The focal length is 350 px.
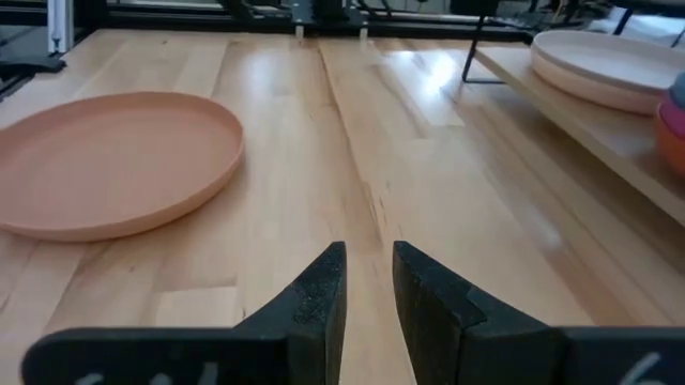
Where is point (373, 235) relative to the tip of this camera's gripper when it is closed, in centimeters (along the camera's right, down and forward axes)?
(1.0, 1.0, 12.7)

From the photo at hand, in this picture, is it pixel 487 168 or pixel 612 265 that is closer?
pixel 612 265

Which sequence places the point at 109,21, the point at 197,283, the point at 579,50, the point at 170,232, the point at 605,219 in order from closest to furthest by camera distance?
the point at 197,283 < the point at 170,232 < the point at 605,219 < the point at 579,50 < the point at 109,21

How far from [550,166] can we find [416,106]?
0.495 feet

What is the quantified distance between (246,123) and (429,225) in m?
0.200

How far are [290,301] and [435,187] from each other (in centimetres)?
23.3

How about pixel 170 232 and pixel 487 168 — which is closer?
pixel 170 232

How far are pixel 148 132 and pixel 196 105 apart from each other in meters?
0.049

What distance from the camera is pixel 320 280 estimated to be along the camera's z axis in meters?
0.078

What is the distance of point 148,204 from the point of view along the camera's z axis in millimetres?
241

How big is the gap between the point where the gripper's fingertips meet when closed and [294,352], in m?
0.065

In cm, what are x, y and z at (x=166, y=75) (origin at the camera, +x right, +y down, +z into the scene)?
(-20.7, -14.0, 40.7)

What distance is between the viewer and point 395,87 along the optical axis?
1.424ft

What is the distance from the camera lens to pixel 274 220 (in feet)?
0.786

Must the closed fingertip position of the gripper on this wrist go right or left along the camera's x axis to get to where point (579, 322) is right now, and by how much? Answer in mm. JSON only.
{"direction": "right", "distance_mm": 125}

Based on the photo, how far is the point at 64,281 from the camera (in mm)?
189

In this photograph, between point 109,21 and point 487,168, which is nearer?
point 487,168

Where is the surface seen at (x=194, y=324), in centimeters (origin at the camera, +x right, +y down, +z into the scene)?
(-7.6, 6.7, 17.7)

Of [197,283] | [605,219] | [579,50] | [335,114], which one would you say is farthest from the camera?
[579,50]

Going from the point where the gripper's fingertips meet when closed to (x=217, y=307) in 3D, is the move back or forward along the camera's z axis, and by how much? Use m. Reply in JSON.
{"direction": "forward", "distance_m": 0.077}

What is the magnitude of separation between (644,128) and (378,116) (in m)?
0.234

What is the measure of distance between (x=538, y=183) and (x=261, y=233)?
23.7 cm

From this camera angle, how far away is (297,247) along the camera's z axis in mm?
223

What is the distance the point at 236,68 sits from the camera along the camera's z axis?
43.9cm

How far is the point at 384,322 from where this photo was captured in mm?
187

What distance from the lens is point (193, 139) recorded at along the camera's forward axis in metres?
0.309

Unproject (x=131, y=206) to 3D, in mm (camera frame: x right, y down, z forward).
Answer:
(-145, 9, 237)
